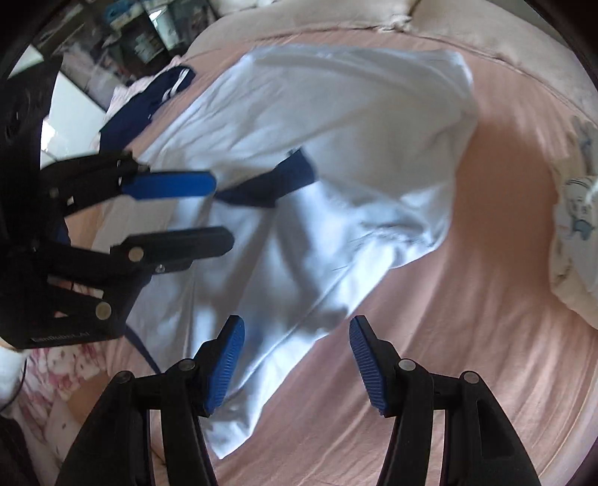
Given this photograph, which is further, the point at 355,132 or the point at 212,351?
the point at 355,132

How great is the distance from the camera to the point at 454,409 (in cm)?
5.3

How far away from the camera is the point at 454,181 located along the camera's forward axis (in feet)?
0.403

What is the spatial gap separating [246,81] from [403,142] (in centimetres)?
24.8

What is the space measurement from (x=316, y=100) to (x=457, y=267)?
0.192 meters

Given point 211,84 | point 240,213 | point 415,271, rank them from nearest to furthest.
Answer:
1. point 415,271
2. point 240,213
3. point 211,84

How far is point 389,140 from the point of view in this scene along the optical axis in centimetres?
14.7

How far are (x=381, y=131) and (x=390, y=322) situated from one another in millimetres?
141

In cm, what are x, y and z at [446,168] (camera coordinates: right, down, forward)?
(10.2, -6.3, 12.7)

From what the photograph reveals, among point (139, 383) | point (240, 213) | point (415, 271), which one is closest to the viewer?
point (139, 383)

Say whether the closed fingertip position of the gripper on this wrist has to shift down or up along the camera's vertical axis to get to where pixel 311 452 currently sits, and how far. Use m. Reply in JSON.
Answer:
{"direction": "down", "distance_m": 0.079}

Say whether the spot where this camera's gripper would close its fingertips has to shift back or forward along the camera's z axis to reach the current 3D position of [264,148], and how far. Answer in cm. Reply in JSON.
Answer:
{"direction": "forward", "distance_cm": 5.3}

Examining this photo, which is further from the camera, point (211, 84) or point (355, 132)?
point (211, 84)

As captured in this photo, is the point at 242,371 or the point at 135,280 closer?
the point at 135,280

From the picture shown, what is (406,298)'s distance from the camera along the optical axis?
115 mm

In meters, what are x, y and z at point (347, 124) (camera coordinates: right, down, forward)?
(0.040, -0.111, 0.164)

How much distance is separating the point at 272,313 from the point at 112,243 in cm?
26.1

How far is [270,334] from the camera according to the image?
0.127 m

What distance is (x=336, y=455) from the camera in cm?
9.7

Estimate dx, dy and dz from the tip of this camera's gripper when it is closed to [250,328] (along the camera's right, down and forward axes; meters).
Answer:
(-0.030, 0.005, 0.003)

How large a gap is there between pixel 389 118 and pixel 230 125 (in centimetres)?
16.5

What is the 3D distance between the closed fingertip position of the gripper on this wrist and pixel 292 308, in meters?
0.010

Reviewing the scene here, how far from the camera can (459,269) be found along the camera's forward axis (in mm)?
108

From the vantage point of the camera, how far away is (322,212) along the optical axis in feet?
0.427

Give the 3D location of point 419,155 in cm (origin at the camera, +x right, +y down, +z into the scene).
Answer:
(8.6, -7.4, 13.7)

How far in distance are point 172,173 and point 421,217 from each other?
14.8 cm

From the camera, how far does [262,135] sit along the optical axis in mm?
190
